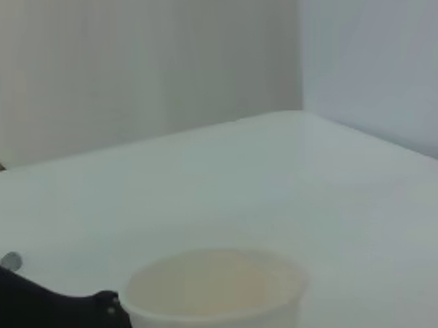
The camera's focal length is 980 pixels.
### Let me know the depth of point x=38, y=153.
It's 88 in away.

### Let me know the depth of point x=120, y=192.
It's 29 in away.

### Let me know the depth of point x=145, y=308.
It's 15 in away.

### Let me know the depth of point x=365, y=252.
It's 23 in away.

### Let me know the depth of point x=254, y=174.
It's 29 in away.

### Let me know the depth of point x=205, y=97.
It's 56 in away.

